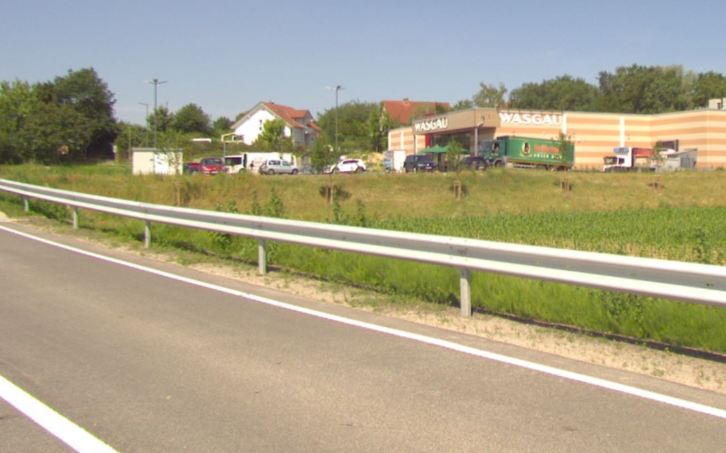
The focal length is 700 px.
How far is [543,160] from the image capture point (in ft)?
217

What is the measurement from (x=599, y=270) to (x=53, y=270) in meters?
18.6

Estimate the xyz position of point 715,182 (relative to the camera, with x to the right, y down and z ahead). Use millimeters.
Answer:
(34158, -3950, 64277)

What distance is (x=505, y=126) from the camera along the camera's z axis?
73.6 metres

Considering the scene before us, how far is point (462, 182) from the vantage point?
2232 inches

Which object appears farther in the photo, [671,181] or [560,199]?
[671,181]

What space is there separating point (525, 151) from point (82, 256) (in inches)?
2276

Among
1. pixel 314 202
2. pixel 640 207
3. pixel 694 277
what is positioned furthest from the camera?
pixel 640 207

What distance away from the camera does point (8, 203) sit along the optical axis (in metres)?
21.6

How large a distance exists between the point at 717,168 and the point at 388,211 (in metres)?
42.3

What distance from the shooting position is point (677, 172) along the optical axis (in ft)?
215

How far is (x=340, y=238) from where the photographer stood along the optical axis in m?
8.77

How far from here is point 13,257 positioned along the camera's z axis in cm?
1183

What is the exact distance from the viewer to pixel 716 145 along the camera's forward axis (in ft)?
234

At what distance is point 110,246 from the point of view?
13.7 meters

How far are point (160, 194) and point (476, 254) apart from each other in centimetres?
2645

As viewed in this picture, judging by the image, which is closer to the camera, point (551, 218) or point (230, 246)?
point (230, 246)

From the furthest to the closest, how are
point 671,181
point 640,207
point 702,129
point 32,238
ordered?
point 702,129, point 671,181, point 640,207, point 32,238

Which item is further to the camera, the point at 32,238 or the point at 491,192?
the point at 491,192

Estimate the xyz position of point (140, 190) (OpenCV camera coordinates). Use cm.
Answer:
(-1415, -242, 4844)

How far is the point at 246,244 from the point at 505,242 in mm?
21466

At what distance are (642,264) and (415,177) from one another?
32.4 m

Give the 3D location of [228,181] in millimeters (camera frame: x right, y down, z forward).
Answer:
(-9173, -3116, 50863)
